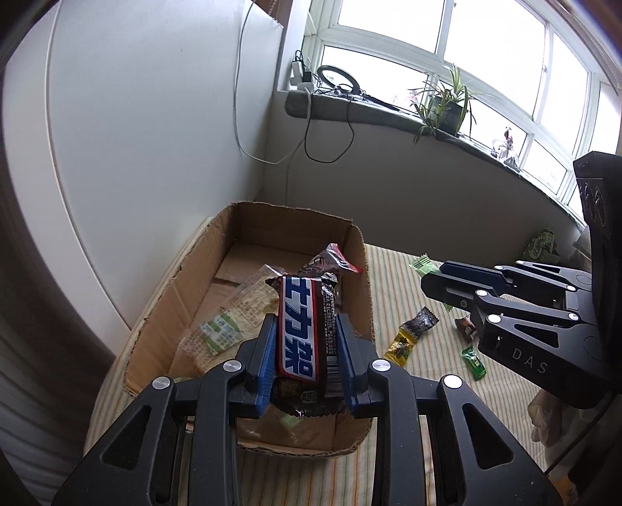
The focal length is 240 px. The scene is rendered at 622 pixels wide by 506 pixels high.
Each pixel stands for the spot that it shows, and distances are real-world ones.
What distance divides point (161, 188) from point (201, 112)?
0.125m

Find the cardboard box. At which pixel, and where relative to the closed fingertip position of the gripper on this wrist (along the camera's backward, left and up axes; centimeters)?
[360,249], offset (-13.3, -6.0, 4.5)

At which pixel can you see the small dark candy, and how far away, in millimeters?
(465,327), 255 millimeters

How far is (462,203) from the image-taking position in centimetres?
66.1

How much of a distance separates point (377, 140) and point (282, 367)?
26.03 inches

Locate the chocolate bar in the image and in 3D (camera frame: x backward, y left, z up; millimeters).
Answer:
[301, 331], at (-105, 2, -33)

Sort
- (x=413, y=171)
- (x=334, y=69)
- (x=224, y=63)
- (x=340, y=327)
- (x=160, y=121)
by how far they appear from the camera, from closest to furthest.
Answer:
1. (x=340, y=327)
2. (x=160, y=121)
3. (x=224, y=63)
4. (x=413, y=171)
5. (x=334, y=69)

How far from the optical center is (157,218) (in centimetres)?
23.6

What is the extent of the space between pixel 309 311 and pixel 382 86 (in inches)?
56.42

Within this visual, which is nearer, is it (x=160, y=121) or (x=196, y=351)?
(x=196, y=351)

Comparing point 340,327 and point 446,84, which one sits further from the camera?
point 446,84

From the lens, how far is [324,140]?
61.6 cm

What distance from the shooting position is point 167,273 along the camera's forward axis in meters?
0.271

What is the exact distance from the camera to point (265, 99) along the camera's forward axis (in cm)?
50.4

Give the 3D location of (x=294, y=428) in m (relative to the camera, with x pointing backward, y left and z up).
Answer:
(-0.151, 0.009, -0.131)

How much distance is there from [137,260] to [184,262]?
0.068 metres

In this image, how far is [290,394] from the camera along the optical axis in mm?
94

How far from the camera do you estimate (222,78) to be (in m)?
0.272

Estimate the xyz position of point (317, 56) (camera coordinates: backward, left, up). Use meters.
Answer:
(-0.956, -0.062, 1.097)

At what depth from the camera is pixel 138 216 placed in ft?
0.652
